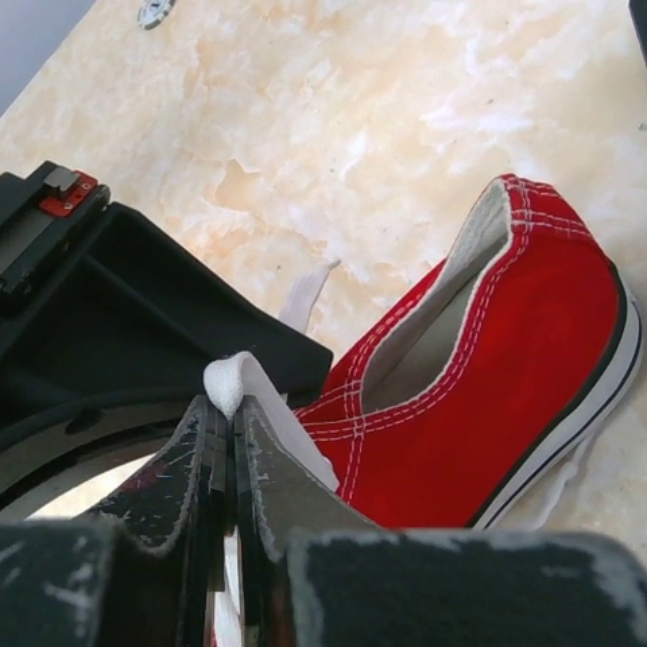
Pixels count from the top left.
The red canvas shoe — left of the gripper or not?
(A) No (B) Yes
(A)
